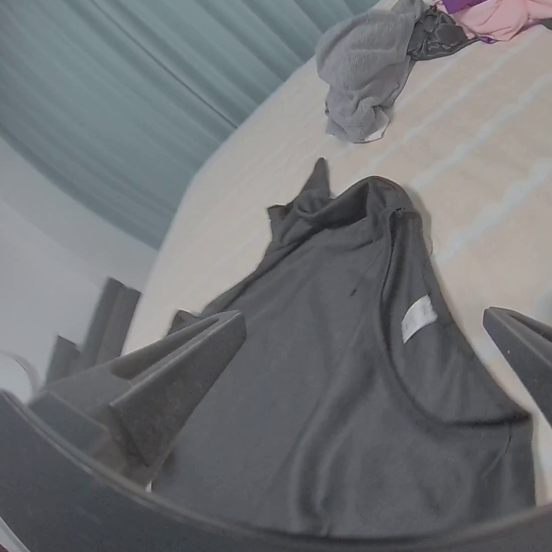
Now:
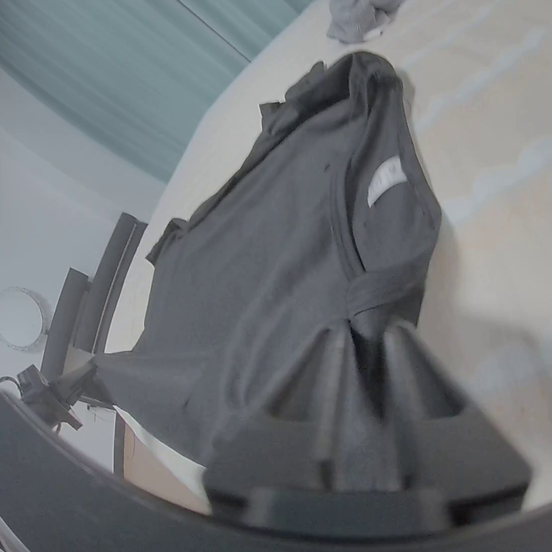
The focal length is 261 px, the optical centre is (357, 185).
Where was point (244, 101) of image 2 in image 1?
[238, 181]
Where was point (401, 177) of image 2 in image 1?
[432, 316]
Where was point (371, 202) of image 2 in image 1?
[407, 338]
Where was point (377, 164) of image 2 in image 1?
[408, 301]
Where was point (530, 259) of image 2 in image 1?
hidden
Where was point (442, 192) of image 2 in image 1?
[472, 333]
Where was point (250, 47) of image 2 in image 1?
[233, 109]
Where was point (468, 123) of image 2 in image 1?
[488, 265]
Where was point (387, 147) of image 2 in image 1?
[413, 282]
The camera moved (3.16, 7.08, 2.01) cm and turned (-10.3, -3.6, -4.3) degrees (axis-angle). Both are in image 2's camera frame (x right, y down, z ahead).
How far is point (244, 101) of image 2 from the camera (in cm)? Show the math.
In image 1: (238, 181)
Lens distortion: too large to triangulate
Estimated depth ≈ 65.2 cm
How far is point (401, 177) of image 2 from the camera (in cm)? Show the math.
In image 1: (432, 316)
Lens distortion: too large to triangulate
Estimated depth ≈ 16.3 cm
